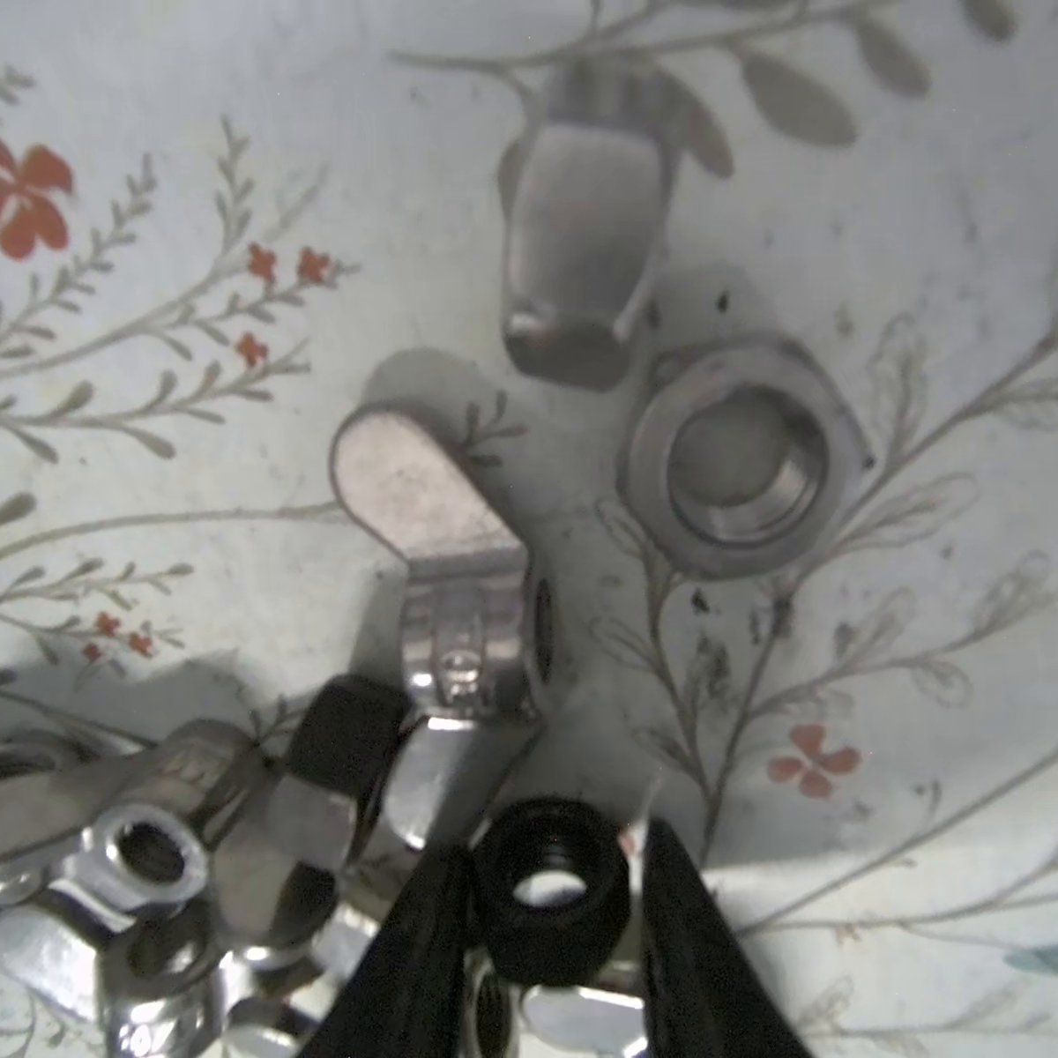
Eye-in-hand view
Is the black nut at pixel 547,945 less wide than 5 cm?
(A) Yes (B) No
(A) Yes
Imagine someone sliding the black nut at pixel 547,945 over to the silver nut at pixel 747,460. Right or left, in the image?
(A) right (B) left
(A) right
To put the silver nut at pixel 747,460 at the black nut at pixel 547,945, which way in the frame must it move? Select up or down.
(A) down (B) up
(A) down
